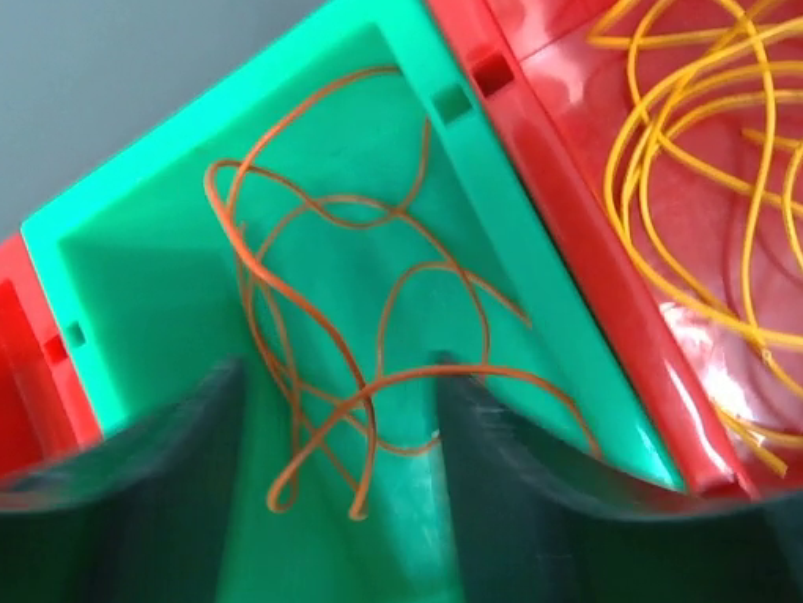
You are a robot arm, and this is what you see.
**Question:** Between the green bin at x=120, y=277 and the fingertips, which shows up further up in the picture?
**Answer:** The green bin at x=120, y=277

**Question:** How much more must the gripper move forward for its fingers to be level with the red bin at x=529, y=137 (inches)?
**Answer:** 0.7 inches

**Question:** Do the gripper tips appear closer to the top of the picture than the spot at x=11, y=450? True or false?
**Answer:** True

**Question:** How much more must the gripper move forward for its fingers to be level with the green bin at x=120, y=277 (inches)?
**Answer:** 1.4 inches

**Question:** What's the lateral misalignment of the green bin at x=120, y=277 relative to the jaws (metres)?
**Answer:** 0.064 metres left

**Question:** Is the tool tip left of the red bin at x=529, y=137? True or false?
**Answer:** True

